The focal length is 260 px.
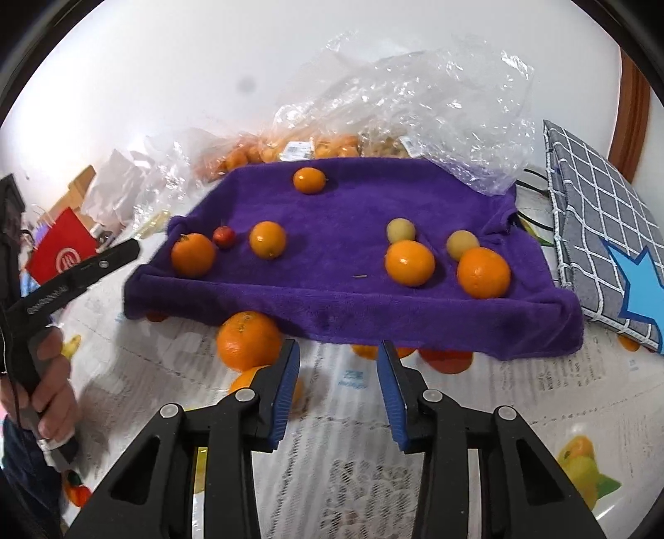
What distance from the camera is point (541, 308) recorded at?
0.372 ft

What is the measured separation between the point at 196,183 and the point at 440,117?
373 mm

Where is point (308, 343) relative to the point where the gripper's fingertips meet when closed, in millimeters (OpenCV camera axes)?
(-19, 4, 36)

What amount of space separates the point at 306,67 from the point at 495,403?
50.6 cm

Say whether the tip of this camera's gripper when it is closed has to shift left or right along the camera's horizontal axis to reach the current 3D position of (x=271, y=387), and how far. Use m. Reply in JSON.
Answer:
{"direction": "left", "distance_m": 0.024}

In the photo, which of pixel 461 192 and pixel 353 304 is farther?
pixel 461 192

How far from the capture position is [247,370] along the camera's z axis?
134 millimetres

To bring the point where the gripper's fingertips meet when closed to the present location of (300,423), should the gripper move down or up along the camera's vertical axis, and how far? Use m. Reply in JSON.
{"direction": "down", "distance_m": 0.045}

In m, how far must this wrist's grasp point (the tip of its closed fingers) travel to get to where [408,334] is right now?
0.045

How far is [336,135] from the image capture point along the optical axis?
0.348 m

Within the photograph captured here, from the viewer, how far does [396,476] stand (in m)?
0.102

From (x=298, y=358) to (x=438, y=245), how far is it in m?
0.151

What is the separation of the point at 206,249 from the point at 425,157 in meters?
0.251

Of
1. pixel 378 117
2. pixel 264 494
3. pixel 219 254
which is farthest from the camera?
pixel 378 117

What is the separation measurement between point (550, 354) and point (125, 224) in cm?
76.4

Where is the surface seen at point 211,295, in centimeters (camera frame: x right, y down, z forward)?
(-8.5, 0.9, 16.1)

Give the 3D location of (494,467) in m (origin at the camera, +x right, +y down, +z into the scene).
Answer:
(0.045, 0.053, 0.047)

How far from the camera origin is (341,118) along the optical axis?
345 mm

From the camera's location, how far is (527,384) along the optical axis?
0.391 feet

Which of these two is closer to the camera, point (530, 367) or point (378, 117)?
point (530, 367)

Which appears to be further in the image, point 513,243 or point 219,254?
point 219,254

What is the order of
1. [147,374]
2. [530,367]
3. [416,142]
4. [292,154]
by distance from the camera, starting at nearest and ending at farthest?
[530,367] < [147,374] < [416,142] < [292,154]

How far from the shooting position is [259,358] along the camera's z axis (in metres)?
0.137

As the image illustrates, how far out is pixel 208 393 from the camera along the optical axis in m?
0.144

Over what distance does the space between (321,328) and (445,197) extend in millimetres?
199

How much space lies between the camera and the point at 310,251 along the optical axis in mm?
218

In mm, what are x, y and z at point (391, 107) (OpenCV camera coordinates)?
(78, -249, 299)
